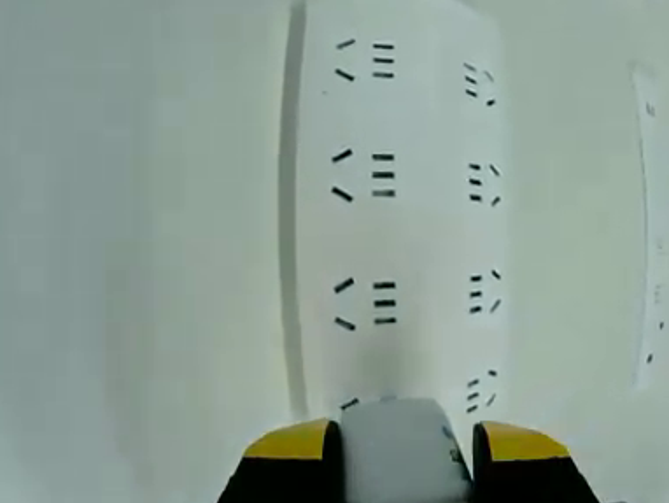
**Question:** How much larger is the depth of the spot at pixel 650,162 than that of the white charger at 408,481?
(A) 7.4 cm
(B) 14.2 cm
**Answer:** (B) 14.2 cm

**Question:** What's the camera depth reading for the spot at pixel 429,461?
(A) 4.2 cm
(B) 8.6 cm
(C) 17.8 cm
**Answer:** (B) 8.6 cm

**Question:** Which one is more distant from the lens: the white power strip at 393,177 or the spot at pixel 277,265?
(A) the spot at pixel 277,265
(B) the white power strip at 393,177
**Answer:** (A) the spot at pixel 277,265

